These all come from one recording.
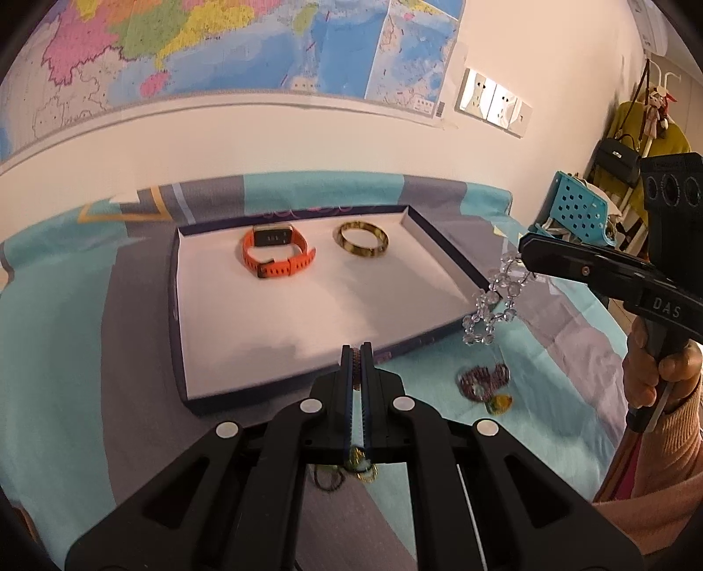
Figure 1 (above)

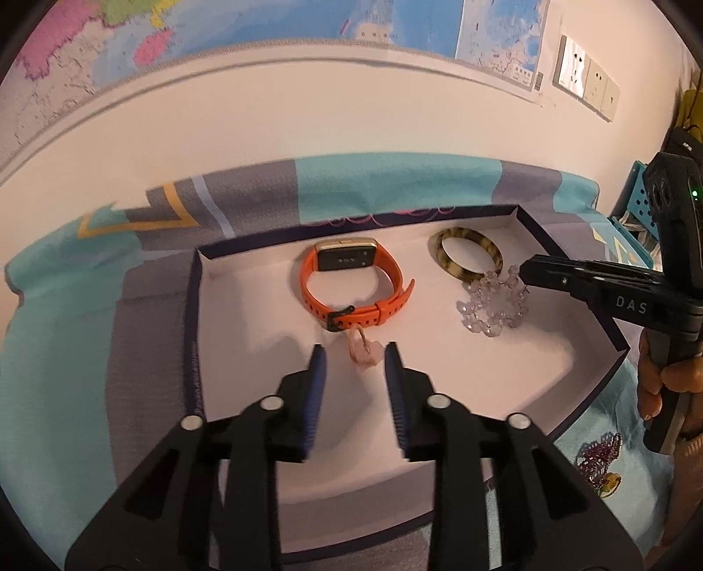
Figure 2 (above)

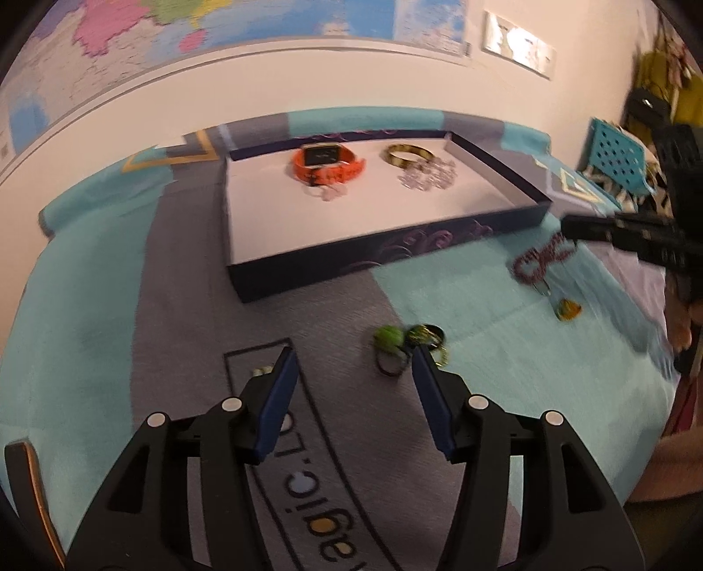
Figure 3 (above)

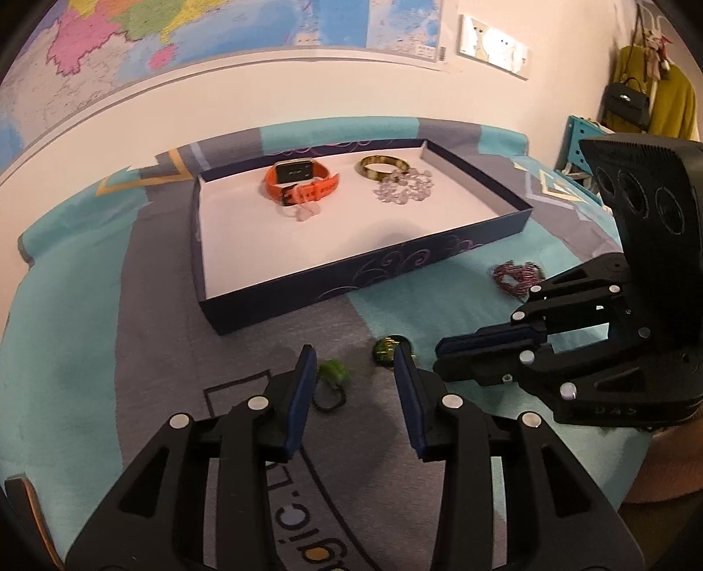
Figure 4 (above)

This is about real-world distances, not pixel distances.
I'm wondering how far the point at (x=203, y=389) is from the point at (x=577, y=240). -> 39.7 centimetres
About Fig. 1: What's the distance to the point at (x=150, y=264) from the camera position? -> 22.1 centimetres
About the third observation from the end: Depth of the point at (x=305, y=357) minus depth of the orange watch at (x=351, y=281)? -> -3.8 centimetres
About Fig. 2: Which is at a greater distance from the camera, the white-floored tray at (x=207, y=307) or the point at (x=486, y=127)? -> The point at (x=486, y=127)
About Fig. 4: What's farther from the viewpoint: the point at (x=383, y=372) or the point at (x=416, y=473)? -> The point at (x=383, y=372)
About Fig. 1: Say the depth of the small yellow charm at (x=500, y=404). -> 18.9 centimetres
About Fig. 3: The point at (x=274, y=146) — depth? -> 26.0 centimetres
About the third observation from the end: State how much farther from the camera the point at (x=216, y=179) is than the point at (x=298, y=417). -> 12.8 centimetres
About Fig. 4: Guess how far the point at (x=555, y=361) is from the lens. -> 8.4 centimetres
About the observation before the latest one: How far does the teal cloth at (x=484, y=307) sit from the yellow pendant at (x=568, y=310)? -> 7.5 centimetres
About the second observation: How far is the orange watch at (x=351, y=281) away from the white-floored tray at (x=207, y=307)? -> 10.1 centimetres
